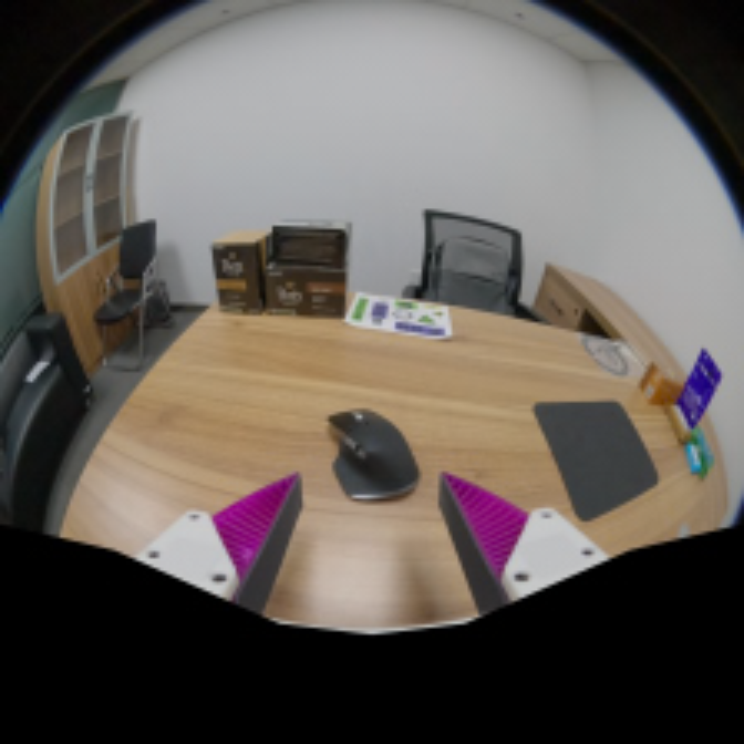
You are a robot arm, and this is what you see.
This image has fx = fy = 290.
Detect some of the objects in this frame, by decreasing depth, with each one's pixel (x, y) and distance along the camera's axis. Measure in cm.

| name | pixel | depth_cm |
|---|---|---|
| wooden sideboard | [566, 297] | 104.7 |
| black chair | [466, 260] | 91.6 |
| brown cardboard box | [290, 290] | 49.2 |
| brown cardboard box | [240, 257] | 44.5 |
| black mouse pad | [602, 460] | 31.2 |
| black computer mouse | [373, 463] | 26.9 |

